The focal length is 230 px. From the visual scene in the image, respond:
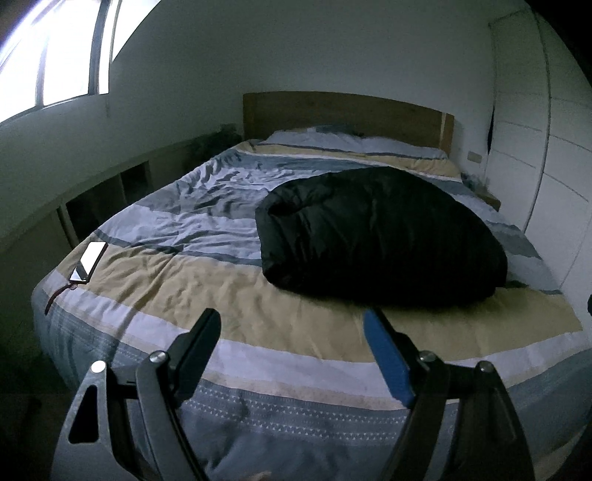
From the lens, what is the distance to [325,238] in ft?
1.24

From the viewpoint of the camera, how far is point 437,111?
1406mm

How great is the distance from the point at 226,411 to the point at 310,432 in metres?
0.10

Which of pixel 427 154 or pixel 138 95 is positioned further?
pixel 427 154

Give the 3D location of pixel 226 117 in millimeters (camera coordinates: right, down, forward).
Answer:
(-638, -1250, 1838)

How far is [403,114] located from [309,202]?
1.72 metres

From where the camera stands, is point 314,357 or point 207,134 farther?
point 207,134

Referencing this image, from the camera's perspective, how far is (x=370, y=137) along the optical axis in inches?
62.09

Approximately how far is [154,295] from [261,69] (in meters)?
2.03

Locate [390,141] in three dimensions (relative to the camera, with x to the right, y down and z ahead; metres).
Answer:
(0.738, -0.828, 1.502)

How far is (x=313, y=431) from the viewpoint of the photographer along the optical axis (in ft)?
0.65

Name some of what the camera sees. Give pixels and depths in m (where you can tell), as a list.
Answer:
- puffy black garment [377, 237]: 0.365 m
- striped bed [192, 281]: 0.440 m
- phone [89, 261]
- wooden headboard [344, 115]: 1.635 m

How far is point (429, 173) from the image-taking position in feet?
4.37

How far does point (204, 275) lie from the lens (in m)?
0.45

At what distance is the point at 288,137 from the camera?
163.5 cm

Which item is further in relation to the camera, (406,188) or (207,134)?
(207,134)

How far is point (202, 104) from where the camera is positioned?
1681mm
